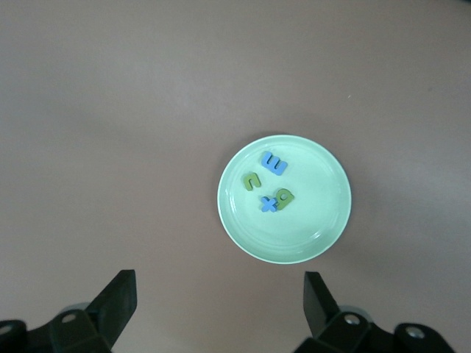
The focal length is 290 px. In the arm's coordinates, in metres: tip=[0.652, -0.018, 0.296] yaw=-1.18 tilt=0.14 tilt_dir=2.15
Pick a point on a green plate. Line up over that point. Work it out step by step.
Green plate: pixel (291, 234)
Spot straight below the gripper: (256, 197)
Error right in the image ≈ 0.056 m
Error up in the image ≈ -0.062 m
Image right, in the arm's axes = (cos(yaw), sin(yaw)) = (cos(-1.18), sin(-1.18)) = (0.381, -0.925)
Image up, in the arm's axes = (-sin(yaw), cos(yaw)) = (0.925, 0.381)
Move = error right × image right + error up × image up = 0.056 × (0.381, -0.925) + (-0.062) × (0.925, 0.381) = (-0.036, -0.075) m
Target = tip + move = (0.652, -0.018) + (-0.036, -0.075) = (0.616, -0.093) m
Distance to move = √((-0.036)² + (-0.075)²) = 0.083 m
Already lined up (within 0.02 m)? 0.083 ≥ 0.02, so no
